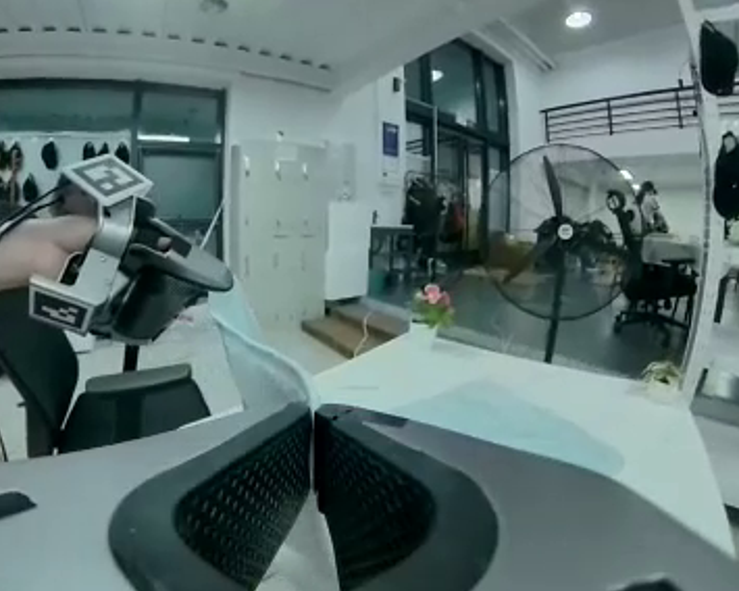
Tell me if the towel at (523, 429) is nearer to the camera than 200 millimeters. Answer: No
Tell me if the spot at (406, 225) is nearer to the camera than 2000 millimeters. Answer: No
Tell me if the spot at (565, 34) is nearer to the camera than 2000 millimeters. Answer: No
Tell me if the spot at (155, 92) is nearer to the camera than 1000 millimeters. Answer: No
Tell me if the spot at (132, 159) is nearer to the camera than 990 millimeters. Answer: No
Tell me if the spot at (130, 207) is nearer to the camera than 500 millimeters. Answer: Yes
